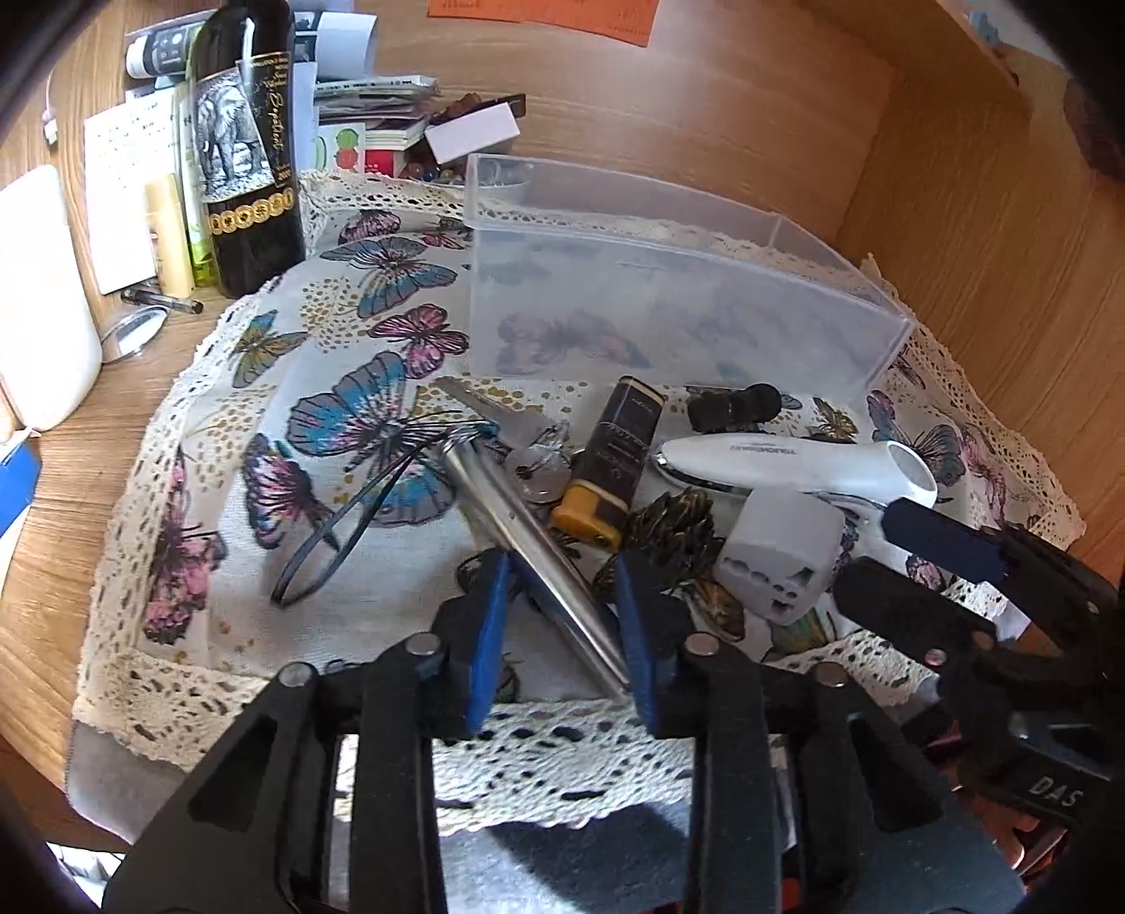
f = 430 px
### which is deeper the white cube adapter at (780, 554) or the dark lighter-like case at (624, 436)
the dark lighter-like case

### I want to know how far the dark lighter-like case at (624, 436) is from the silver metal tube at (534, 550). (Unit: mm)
around 58 millimeters

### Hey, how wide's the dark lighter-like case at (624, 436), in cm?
around 2.2 centimeters

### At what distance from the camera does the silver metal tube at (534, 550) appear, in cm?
around 12.3 centimeters

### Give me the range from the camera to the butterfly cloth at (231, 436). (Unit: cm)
around 12.2 centimeters

